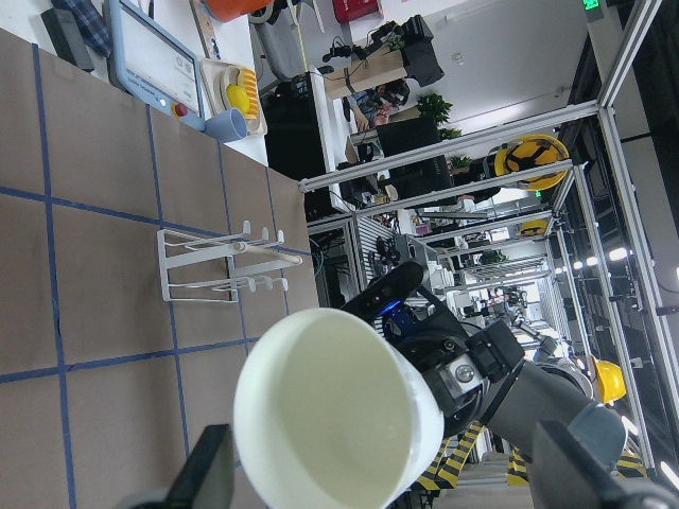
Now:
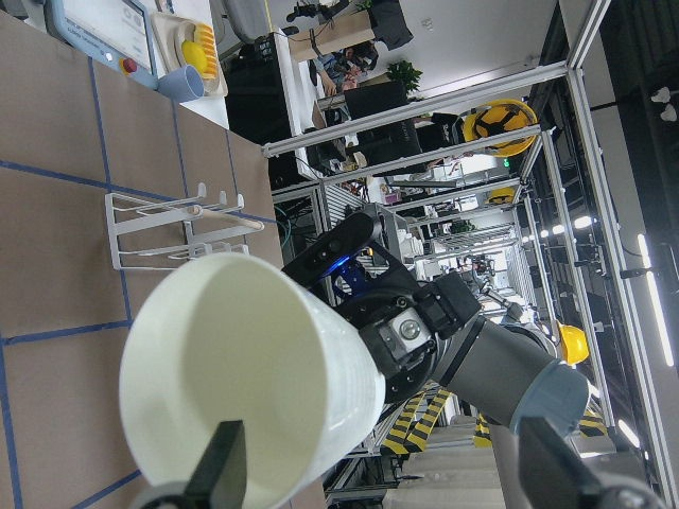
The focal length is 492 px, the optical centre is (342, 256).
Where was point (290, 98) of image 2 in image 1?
[325, 134]
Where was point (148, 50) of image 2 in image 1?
[196, 95]
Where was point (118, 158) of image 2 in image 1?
[169, 196]
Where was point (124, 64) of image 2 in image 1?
[176, 108]
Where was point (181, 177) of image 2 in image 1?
[225, 213]
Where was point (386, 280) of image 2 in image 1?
[432, 323]
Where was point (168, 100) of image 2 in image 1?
[214, 140]
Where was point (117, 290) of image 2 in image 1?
[165, 320]
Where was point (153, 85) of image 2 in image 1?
[200, 127]
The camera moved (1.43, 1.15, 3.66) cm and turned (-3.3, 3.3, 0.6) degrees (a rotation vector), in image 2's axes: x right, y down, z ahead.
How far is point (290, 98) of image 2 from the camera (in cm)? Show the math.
Same point in image 1: (325, 134)
Lens distortion: small
Corrected for the turn = (325, 134) rotated by (3.3, -3.3, -0.6) degrees = (295, 103)
Parallax in x = 295 - 290 = 5 px, too small to triangulate
Depth by eye ~ 221.0 cm
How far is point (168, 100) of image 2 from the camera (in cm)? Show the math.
Same point in image 1: (214, 140)
Lens distortion: small
Corrected for the turn = (214, 140) rotated by (3.3, -3.3, -0.6) degrees = (180, 109)
Parallax in x = 180 - 168 = 12 px
Pixels from centre = 180 - 342 = -162 px
Depth = (focal length * move right - pixels from centre * move ahead) / parallax = (492 * 1.43 - (-162) * 3.66) / 12 = (703.56 - (-592.92)) / 12 = 1296.48 / 12 = 108.0 cm
